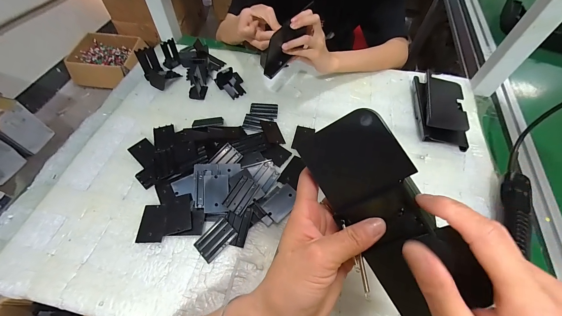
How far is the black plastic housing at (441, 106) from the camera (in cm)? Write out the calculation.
Opposite edges: (428, 70), (443, 143)
Physical size ≈ 14.5 cm
Apparent size = √((443 - 428)² + (143 - 70)²) = 75 px
Focal length ≈ 240 px
Depth = focal length × physical size / apparent size = 240 × 14.5 / 75 = 46.4 cm
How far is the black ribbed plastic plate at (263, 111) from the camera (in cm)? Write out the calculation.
Opposite edges: (249, 110), (277, 112)
Physical size ≈ 5.7 cm
Apparent size = √((277 - 249)² + (112 - 110)²) = 28 px
Depth = focal length × physical size / apparent size = 240 × 5.7 / 28 = 48.9 cm
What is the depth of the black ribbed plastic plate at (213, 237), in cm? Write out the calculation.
Opposite edges: (200, 255), (231, 225)
Physical size ≈ 6.1 cm
Apparent size = √((231 - 200)² + (255 - 225)²) = 43 px
Depth = focal length × physical size / apparent size = 240 × 6.1 / 43 = 34.0 cm
